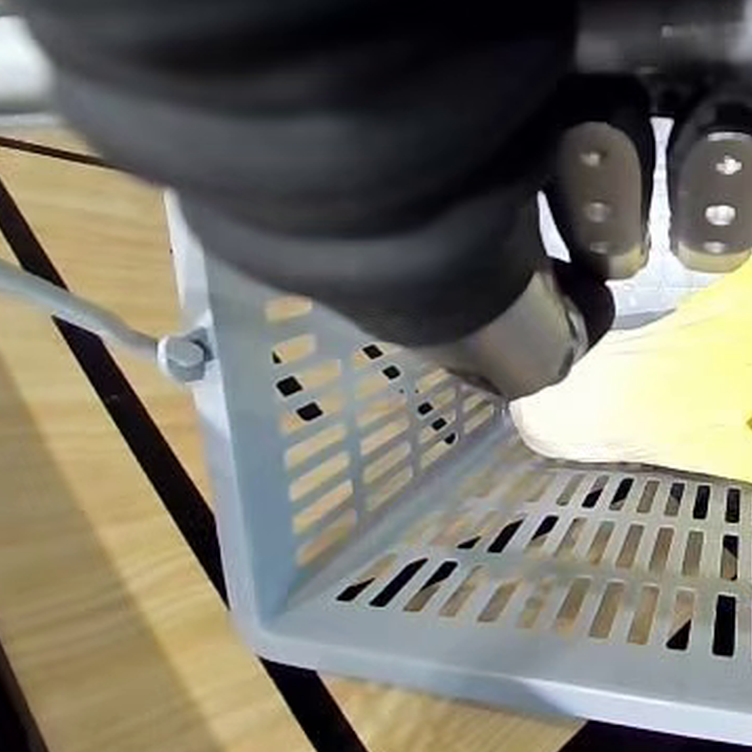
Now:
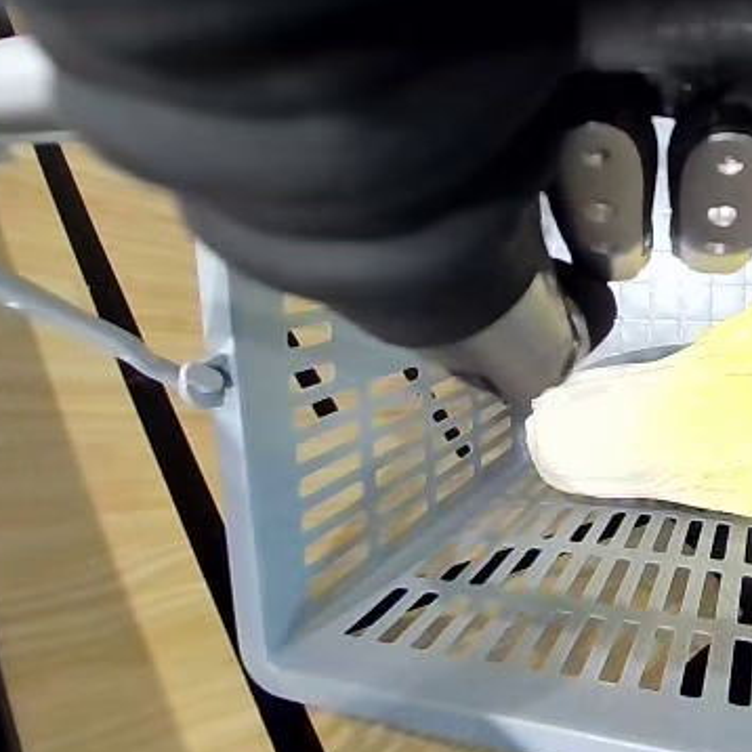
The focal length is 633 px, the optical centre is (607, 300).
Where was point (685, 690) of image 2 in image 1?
[671, 643]
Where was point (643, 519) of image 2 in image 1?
[627, 483]
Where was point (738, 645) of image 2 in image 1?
[720, 600]
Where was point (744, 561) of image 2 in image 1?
[725, 521]
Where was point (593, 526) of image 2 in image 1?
[577, 490]
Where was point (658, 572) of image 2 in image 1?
[643, 533]
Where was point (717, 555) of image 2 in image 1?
[699, 515]
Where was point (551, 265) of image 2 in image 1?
on the gripper
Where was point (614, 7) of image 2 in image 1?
on the gripper
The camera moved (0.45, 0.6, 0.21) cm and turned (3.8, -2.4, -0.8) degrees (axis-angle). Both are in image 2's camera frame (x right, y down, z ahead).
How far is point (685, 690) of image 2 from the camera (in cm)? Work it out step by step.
Same point in image 1: (671, 643)
Lens distortion: small
Without the rotation = (671, 643) rotated by (-3.8, 2.4, 0.8) degrees = (696, 702)
Parallax in y = 702 - 690 = 12 px
Pixels from centre = 702 - 300 = 402 px
Depth = (focal length * move down - pixels from centre * move ahead) / parallax = (633 * 0.6 - 402 * 0.21) / 12 = (379.8 - 84.42) / 12 = 295.38 / 12 = 24.6 cm
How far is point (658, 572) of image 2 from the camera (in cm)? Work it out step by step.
Same point in image 1: (643, 533)
Lens distortion: small
Without the rotation = (643, 533) rotated by (-3.8, 2.4, 0.8) degrees = (667, 583)
Parallax in y = 583 - 572 = 11 px
Pixels from centre = 583 - 300 = 283 px
Depth = (focal length * move down - pixels from centre * move ahead) / parallax = (633 * 0.6 - 283 * 0.21) / 11 = (379.8 - 59.43) / 11 = 320.37 / 11 = 29.1 cm
